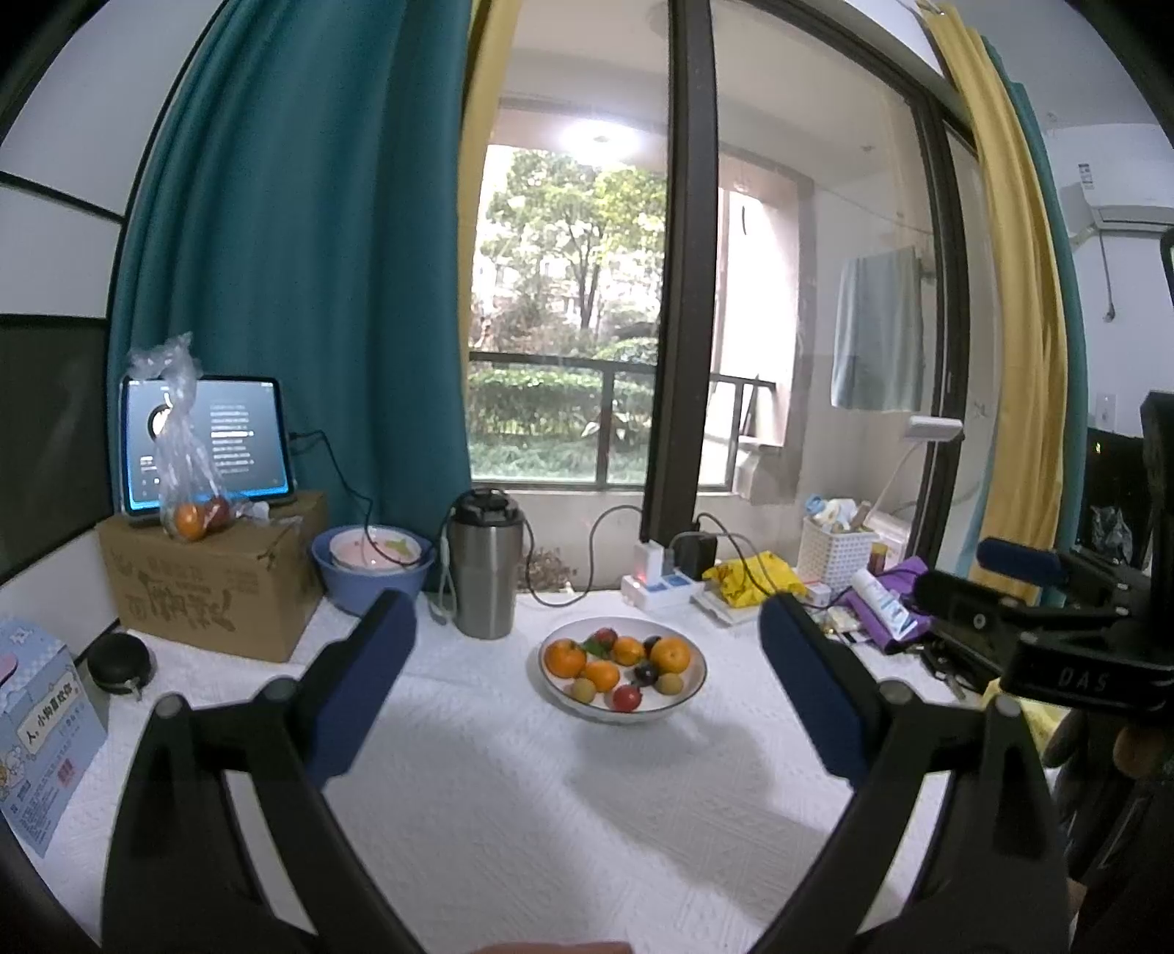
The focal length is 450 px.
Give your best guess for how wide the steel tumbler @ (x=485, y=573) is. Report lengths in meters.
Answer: around 0.090 meters
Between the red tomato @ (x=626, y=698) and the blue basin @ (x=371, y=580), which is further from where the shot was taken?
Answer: the blue basin
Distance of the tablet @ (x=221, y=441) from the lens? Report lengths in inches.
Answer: around 16.5 inches
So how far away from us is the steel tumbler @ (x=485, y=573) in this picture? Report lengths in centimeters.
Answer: around 48.5 centimeters
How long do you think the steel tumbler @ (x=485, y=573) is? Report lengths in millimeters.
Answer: around 181 millimeters
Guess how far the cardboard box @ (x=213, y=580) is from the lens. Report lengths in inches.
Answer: around 12.9 inches
